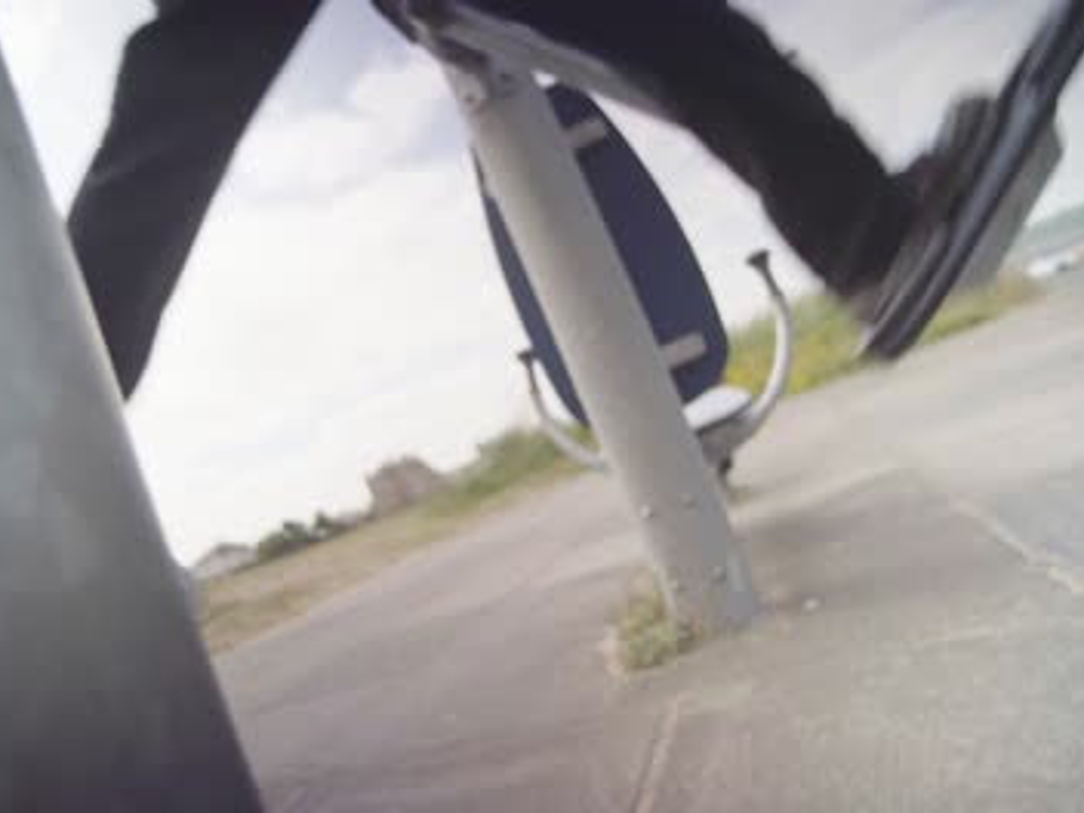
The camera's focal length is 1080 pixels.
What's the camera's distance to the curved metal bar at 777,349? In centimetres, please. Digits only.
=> 214.1
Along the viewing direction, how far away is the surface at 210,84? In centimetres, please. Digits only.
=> 124.5
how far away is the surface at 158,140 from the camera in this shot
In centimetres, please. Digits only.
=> 122.2
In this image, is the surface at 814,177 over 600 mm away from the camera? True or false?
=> true
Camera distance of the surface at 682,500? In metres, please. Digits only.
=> 1.585
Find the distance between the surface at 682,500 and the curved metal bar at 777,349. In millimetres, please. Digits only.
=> 685
